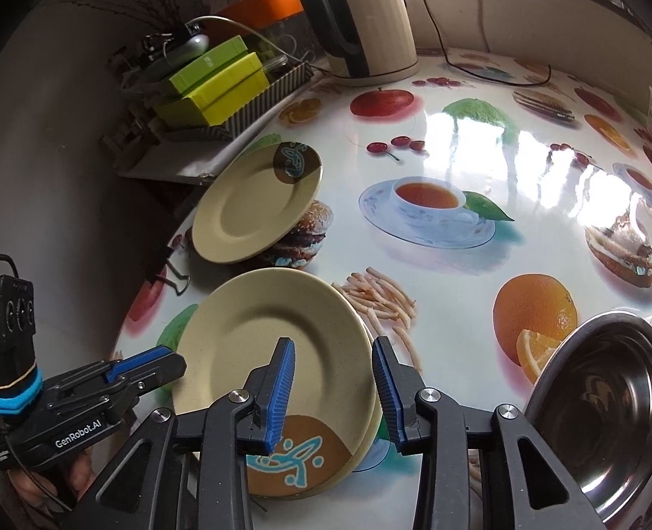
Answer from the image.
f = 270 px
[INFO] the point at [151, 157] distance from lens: 22.0 inches
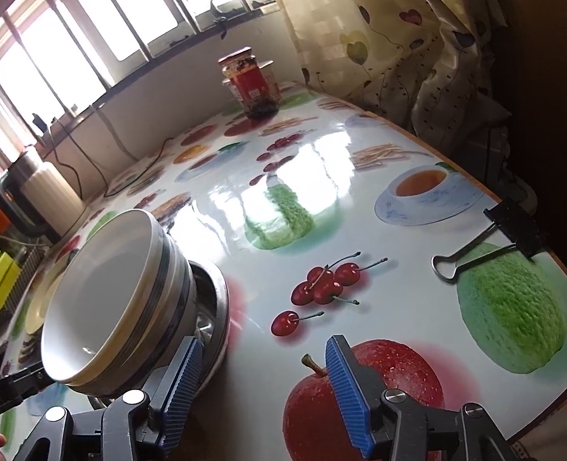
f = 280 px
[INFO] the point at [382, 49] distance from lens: 17.8 inches
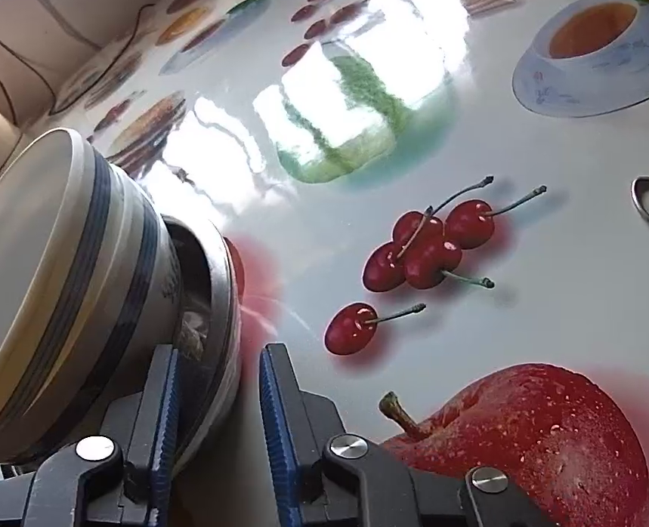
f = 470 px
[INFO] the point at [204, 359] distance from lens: 4.9 inches
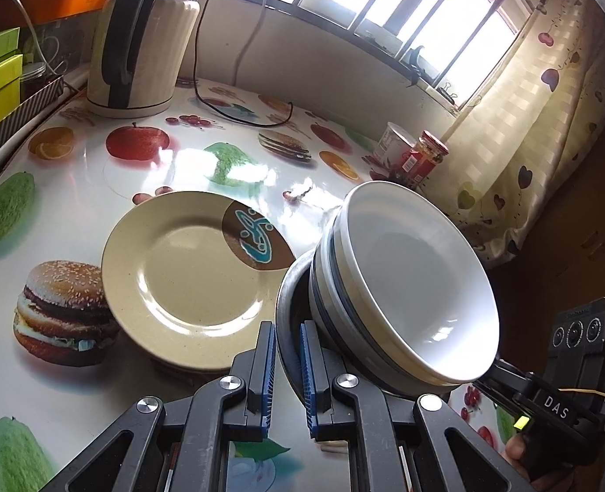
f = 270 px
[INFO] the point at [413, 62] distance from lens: 22.0 inches
